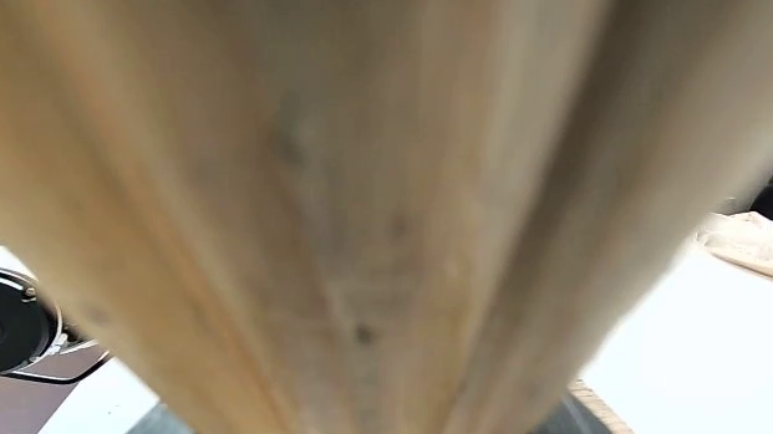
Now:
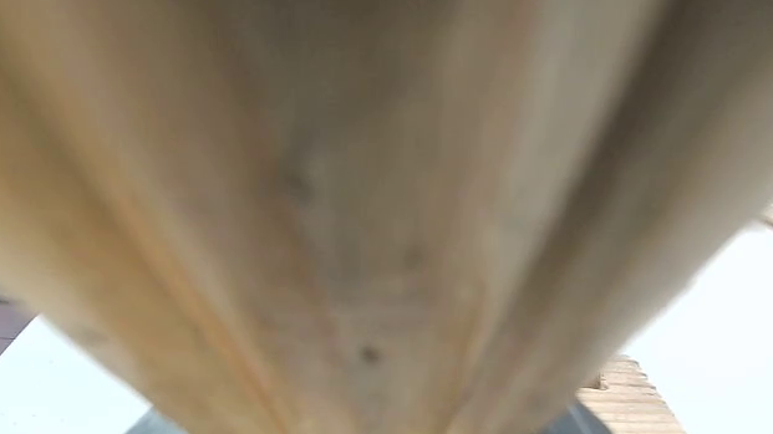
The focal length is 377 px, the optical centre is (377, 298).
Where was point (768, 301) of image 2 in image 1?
[763, 348]
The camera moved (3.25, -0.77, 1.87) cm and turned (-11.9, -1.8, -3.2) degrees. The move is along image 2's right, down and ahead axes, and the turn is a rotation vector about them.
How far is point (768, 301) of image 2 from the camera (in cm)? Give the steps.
Same point in image 1: (763, 348)
Lens distortion: small
Without the rotation = (763, 348) rotated by (11.9, 1.8, 3.2) degrees = (782, 292)
Shift in x = 782 - 768 = 14 px
Pixels from centre = 782 - 377 = 405 px
Depth = (focal length × move right - pixels from centre × move ahead) / shift = (377 × 3.25 - 405 × 1.87) / 14 = (1225.25 - 757.35) / 14 = 467.9 / 14 = 33.4 cm
